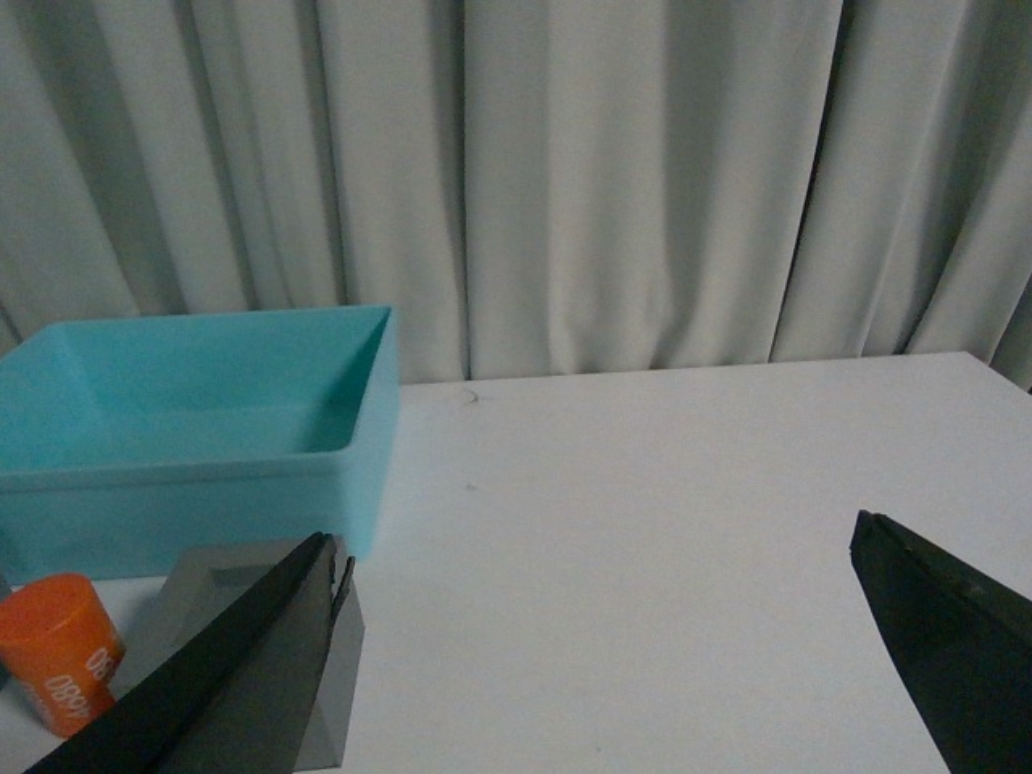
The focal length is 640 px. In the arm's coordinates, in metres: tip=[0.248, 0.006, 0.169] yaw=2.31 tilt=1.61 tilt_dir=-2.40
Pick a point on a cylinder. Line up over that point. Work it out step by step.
Cylinder: at (63, 653)
Going straight down, the gripper lands: below the image
Offset right in the image ≈ -0.245 m
Offset up in the image ≈ 0.146 m
Image right, in the arm's axes = (cos(yaw), sin(yaw)) = (cos(2.31), sin(2.31)) = (-0.674, 0.739)
Image up, in the arm's axes = (-sin(yaw), cos(yaw)) = (-0.739, -0.674)
Move = offset right × image right + offset up × image up = -0.245 × (-0.674, 0.739) + 0.146 × (-0.739, -0.674) = (0.057, -0.279) m
New position = tip + move = (0.248, 0.006) + (0.057, -0.279) = (0.305, -0.273) m
Distance to move = √(0.057² + (-0.279)²) = 0.285 m
Lined up before moving (within 0.02 m)? 0.285 ≥ 0.02, so no
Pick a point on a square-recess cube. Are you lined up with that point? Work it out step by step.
Square-recess cube: at (334, 697)
Going straight down, the gripper lands: below the image
Offset right in the image ≈ -0.112 m
Offset up in the image ≈ 0.146 m
Image right, in the arm's axes = (cos(yaw), sin(yaw)) = (cos(2.31), sin(2.31)) = (-0.674, 0.739)
Image up, in the arm's axes = (-sin(yaw), cos(yaw)) = (-0.739, -0.674)
Move = offset right × image right + offset up × image up = -0.112 × (-0.674, 0.739) + 0.146 × (-0.739, -0.674) = (-0.032, -0.181) m
New position = tip + move = (0.248, 0.006) + (-0.032, -0.181) = (0.216, -0.175) m
Distance to move = √((-0.032)² + (-0.181)²) = 0.184 m
Lined up (within 0.02 m)? 0.184 ≥ 0.02, so no
